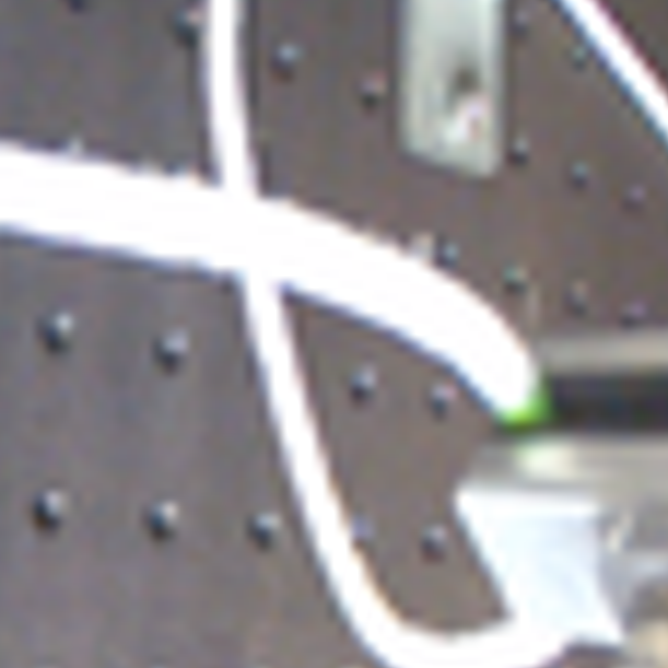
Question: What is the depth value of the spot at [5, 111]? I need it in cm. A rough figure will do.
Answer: 21 centimetres

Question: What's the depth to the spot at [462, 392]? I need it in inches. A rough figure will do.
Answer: 11 inches

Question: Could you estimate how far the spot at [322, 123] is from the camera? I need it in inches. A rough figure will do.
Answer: 10 inches

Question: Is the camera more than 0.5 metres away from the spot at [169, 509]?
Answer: nope

